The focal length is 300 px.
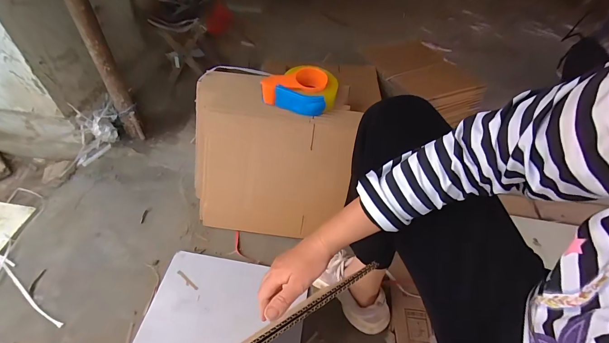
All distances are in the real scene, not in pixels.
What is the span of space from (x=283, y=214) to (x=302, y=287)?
407 mm

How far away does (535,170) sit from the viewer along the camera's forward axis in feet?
0.877

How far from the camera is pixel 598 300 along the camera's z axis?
192 millimetres

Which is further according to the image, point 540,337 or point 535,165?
point 535,165

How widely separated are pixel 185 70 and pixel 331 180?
0.725 metres

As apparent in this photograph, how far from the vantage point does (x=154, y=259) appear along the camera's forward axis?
0.721 m

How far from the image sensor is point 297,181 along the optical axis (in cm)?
76.0

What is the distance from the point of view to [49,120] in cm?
85.5

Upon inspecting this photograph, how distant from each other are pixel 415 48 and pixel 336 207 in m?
0.828

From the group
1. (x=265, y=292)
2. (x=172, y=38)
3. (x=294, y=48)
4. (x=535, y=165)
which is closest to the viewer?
(x=535, y=165)

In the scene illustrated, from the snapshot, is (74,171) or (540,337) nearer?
(540,337)

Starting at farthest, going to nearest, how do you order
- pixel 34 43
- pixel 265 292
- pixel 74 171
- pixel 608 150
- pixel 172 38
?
1. pixel 172 38
2. pixel 74 171
3. pixel 34 43
4. pixel 265 292
5. pixel 608 150

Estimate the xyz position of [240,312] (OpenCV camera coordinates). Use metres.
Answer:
(-0.139, 0.307, 0.656)

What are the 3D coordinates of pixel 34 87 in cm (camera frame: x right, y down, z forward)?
(-69.1, -21.6, 77.1)

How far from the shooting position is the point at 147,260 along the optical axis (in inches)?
28.17

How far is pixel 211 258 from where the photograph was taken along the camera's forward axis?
2.387 feet

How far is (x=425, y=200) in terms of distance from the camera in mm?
358

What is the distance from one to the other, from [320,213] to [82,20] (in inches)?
28.49

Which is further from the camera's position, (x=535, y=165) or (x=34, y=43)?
(x=34, y=43)

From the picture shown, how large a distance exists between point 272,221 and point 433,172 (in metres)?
0.511

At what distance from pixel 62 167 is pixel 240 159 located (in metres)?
0.554

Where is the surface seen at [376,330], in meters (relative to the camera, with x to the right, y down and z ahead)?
(0.150, 0.330, 0.626)

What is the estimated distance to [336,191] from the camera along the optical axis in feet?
2.510
